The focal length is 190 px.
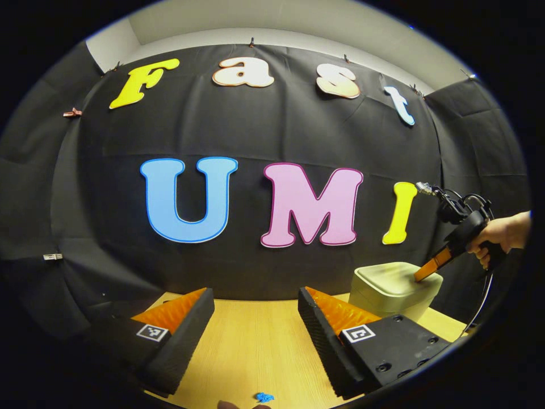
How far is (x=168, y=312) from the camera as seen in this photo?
0.275ft

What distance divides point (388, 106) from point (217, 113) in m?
0.766

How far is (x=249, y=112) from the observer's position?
552mm

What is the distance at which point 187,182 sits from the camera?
1.751ft

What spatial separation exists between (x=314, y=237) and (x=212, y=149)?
484 mm

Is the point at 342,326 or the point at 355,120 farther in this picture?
the point at 355,120

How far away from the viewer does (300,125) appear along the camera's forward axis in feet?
1.893

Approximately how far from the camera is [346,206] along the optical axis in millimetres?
614

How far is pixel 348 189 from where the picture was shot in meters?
0.612

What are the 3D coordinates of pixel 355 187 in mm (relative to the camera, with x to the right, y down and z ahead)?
(305, -73, 616)

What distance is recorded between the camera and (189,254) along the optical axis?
572mm

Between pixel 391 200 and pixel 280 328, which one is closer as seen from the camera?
pixel 280 328

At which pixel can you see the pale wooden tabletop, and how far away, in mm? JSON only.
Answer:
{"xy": [260, 341], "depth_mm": 408}

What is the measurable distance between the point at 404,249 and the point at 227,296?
0.831 meters

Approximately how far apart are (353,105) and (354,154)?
248 millimetres

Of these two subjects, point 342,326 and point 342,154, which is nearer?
point 342,326

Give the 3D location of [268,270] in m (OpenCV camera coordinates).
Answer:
(-0.010, 0.267, 0.616)

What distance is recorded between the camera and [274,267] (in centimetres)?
61.7
